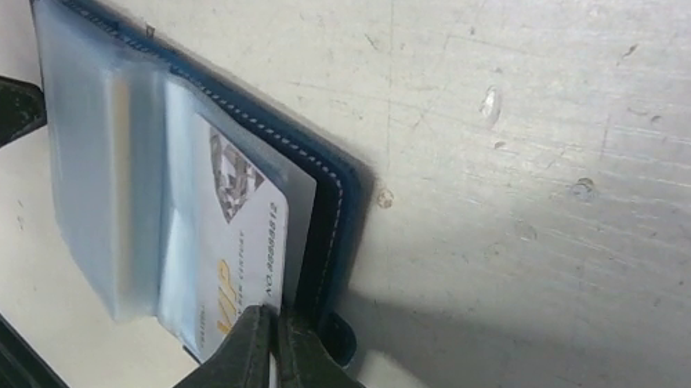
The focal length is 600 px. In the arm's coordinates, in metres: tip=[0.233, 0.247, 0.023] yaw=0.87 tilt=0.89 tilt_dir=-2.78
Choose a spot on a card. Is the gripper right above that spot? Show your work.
Card: at (249, 242)
Going straight down, the gripper lands at: (319, 296)
Gap right in the image ≈ -0.008 m
Gap up in the image ≈ 0.019 m
Image right, in the arm's axes = (cos(yaw), sin(yaw)) = (cos(0.87), sin(0.87)) = (0.645, 0.764)
Image up, in the arm's axes = (-sin(yaw), cos(yaw)) = (-0.764, 0.645)
Move = gap right · image right + gap up · image up = -0.008 · (0.645, 0.764) + 0.019 · (-0.764, 0.645) = (-0.020, 0.006) m
New position = tip + move = (0.233, 0.247) + (-0.020, 0.006) = (0.213, 0.253) m
Distance to move = √((-0.020)² + 0.006²) = 0.021 m
Lined up (within 0.02 m)? 0.021 ≥ 0.02, so no
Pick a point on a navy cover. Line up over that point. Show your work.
Navy cover: at (337, 213)
Going straight down, the gripper lands at: (319, 296)
Gap right in the image ≈ 0.011 m
Gap up in the image ≈ 0.030 m
Image right, in the arm's axes = (cos(yaw), sin(yaw)) = (cos(0.87), sin(0.87)) = (0.645, 0.764)
Image up, in the arm's axes = (-sin(yaw), cos(yaw)) = (-0.764, 0.645)
Move = gap right · image right + gap up · image up = 0.011 · (0.645, 0.764) + 0.030 · (-0.764, 0.645) = (-0.016, 0.028) m
New position = tip + move = (0.233, 0.247) + (-0.016, 0.028) = (0.217, 0.275) m
Distance to move = √((-0.016)² + 0.028²) = 0.032 m
Already lined up (within 0.02 m)? 0.032 ≥ 0.02, so no
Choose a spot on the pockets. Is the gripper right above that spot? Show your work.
Pockets: at (96, 152)
Going straight down, the gripper lands at: (319, 296)
Gap right in the image ≈ -0.082 m
Gap up in the image ≈ 0.023 m
Image right, in the arm's axes = (cos(yaw), sin(yaw)) = (cos(0.87), sin(0.87)) = (0.645, 0.764)
Image up, in the arm's axes = (-sin(yaw), cos(yaw)) = (-0.764, 0.645)
Move = gap right · image right + gap up · image up = -0.082 · (0.645, 0.764) + 0.023 · (-0.764, 0.645) = (-0.070, -0.048) m
New position = tip + move = (0.233, 0.247) + (-0.070, -0.048) = (0.163, 0.199) m
Distance to move = √((-0.070)² + (-0.048)²) = 0.085 m
Lined up (within 0.02 m)? 0.085 ≥ 0.02, so no
